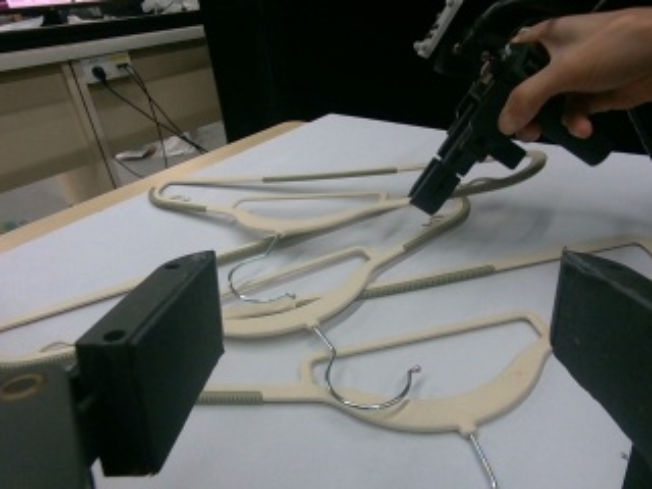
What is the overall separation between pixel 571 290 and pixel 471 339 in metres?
0.197

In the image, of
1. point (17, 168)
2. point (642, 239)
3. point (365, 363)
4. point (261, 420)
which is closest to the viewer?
point (261, 420)

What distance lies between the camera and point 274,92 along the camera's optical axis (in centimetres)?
132.0

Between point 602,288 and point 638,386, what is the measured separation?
0.72 inches

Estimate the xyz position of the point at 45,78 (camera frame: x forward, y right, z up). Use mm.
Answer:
(1336, -819, 487)

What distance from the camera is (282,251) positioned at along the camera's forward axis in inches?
15.10

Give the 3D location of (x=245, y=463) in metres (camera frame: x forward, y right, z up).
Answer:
(0.220, -0.040, -0.108)

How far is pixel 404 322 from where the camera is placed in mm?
294

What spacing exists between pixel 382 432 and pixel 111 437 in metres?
0.182

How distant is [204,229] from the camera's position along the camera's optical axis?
43.0cm

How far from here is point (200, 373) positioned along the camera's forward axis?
89mm

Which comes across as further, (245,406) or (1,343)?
(1,343)

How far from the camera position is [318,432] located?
9.07 inches

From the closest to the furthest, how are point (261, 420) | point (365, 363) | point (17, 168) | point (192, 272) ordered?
1. point (192, 272)
2. point (261, 420)
3. point (365, 363)
4. point (17, 168)

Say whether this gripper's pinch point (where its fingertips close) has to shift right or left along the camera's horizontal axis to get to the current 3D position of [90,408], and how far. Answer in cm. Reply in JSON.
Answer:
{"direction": "left", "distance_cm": 5.1}

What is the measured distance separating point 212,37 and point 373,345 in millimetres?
1229

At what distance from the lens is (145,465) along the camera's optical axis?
0.071 m

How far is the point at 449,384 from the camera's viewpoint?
248 mm

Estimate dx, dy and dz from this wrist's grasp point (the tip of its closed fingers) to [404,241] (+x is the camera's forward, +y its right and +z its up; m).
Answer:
(0.266, 0.052, 0.010)

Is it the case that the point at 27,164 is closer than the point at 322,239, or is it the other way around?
the point at 322,239

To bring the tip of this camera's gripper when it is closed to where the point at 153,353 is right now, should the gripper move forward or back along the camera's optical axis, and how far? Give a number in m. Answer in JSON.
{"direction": "back", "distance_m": 0.041}

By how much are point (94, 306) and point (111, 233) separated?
116 mm

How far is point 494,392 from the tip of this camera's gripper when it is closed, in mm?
163

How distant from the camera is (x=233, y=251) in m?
0.381

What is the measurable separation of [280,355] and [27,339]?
18.4 cm

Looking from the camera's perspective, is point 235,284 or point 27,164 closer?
point 235,284

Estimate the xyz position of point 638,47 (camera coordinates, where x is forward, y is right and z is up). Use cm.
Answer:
(25.6, 19.0, 12.0)
